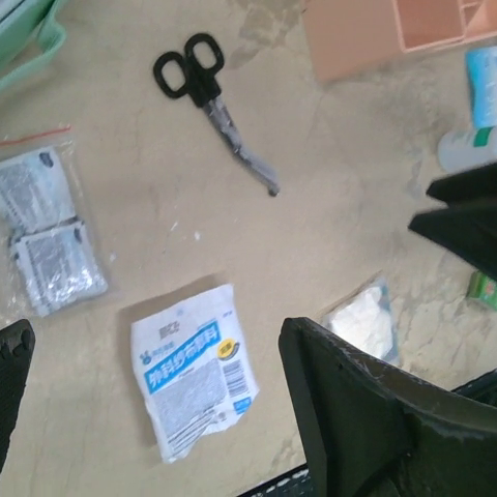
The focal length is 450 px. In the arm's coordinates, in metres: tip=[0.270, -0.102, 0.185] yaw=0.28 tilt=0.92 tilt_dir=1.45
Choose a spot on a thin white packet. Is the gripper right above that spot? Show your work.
Thin white packet: pixel (193, 372)
Where the gripper would land: (61, 288)
Offset right in the picture ≈ 0.098 m
Offset up in the picture ≈ -0.067 m
Picture right, in the arm's axes = (cos(yaw), sin(yaw)) = (cos(0.28), sin(0.28)) = (0.961, 0.276)
Picture up, in the arm's axes = (-sin(yaw), cos(yaw)) = (-0.276, 0.961)
Move = offset right * picture right + offset up * picture up = 0.098 * (0.961, 0.276) + (-0.067) * (-0.276, 0.961) = (0.113, -0.037) m
New position = tip + move = (0.270, -0.102) + (0.113, -0.037) = (0.383, -0.139) m
Length of the move = sqrt(0.113^2 + (-0.037)^2) = 0.119 m
Lined up (within 0.02 m)? 0.119 >= 0.02, so no
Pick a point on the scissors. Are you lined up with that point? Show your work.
Scissors: pixel (202, 88)
Where the gripper would land: (61, 288)
Offset right in the picture ≈ 0.108 m
Offset up in the picture ≈ 0.151 m
Picture right, in the arm's axes = (cos(yaw), sin(yaw)) = (cos(0.28), sin(0.28)) = (0.961, 0.276)
Picture up, in the arm's axes = (-sin(yaw), cos(yaw)) = (-0.276, 0.961)
Move = offset right * picture right + offset up * picture up = 0.108 * (0.961, 0.276) + 0.151 * (-0.276, 0.961) = (0.062, 0.175) m
New position = tip + move = (0.270, -0.102) + (0.062, 0.175) = (0.332, 0.073) m
Length of the move = sqrt(0.062^2 + 0.175^2) = 0.186 m
Lined up (within 0.02 m)? 0.186 >= 0.02, so no
